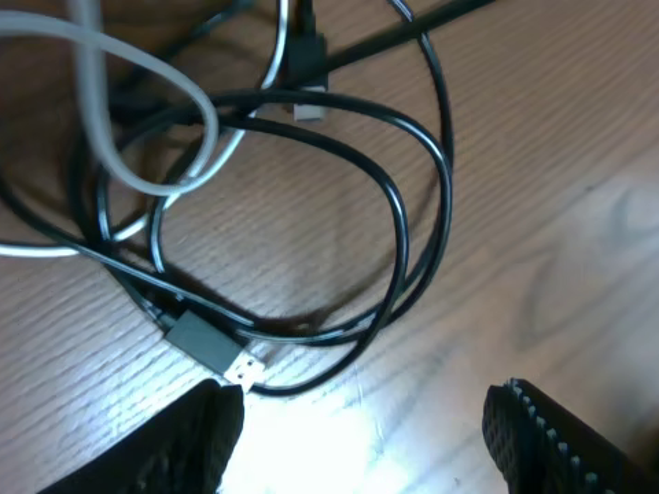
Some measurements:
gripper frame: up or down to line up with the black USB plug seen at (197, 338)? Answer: For pointing at the black USB plug seen at (197, 338), the required vertical shift in the gripper's frame is down.
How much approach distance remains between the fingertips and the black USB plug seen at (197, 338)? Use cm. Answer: In the gripper's forward direction, the gap from the tips to the black USB plug seen at (197, 338) measures 6.5 cm.
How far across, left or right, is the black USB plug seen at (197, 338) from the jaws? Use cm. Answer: Centering the tool tip on the black USB plug seen at (197, 338) calls for a sideways translation of 6.4 cm to the left.
